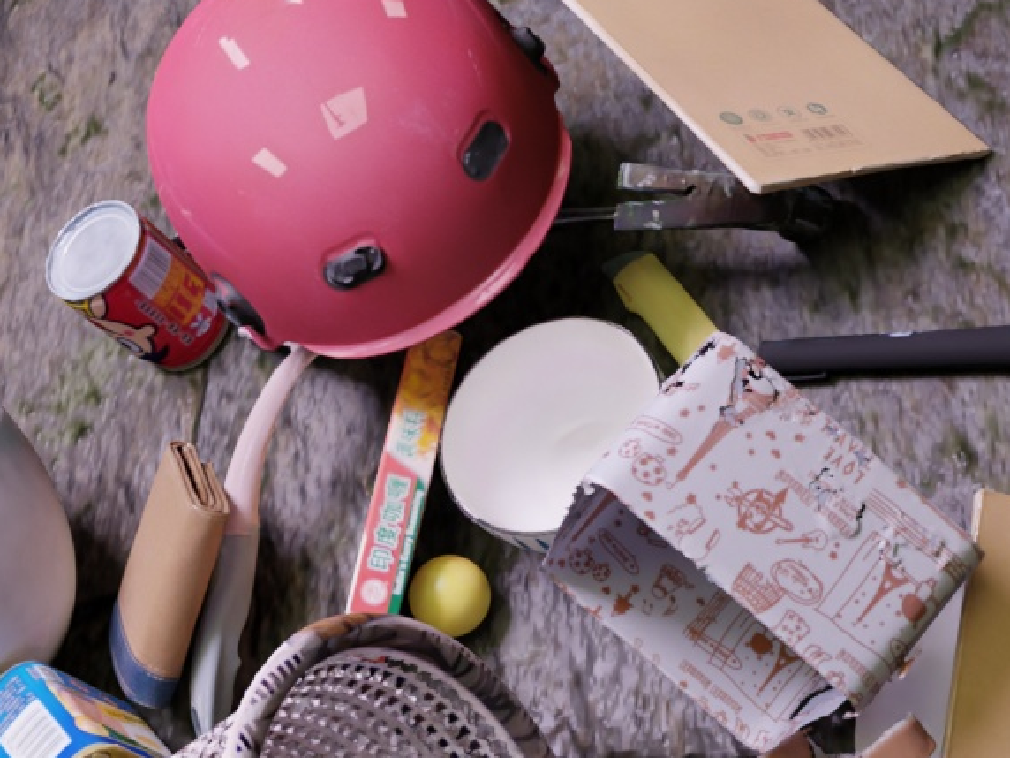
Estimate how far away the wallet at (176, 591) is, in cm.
84.1
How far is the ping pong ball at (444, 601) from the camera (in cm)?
79.7
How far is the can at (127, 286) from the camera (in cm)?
94.6
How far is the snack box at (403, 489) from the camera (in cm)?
81.5
